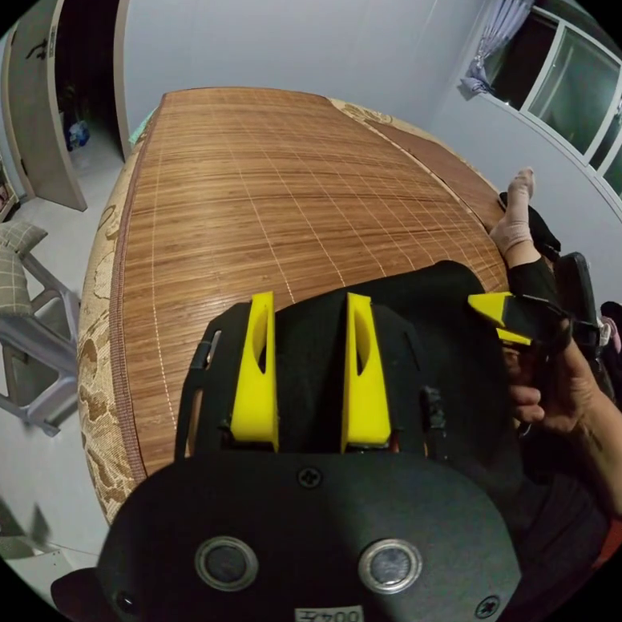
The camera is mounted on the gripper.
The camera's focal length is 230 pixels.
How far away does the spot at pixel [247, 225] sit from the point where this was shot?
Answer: 0.320 m
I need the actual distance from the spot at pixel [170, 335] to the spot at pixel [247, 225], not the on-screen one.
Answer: 0.197 m
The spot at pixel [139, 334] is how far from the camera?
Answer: 0.201 m
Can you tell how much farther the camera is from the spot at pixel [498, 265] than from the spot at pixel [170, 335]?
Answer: 0.284 m
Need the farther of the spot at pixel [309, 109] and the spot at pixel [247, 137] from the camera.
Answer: The spot at pixel [309, 109]
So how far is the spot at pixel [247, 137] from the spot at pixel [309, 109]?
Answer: 0.592 m
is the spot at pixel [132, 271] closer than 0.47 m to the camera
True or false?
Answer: True
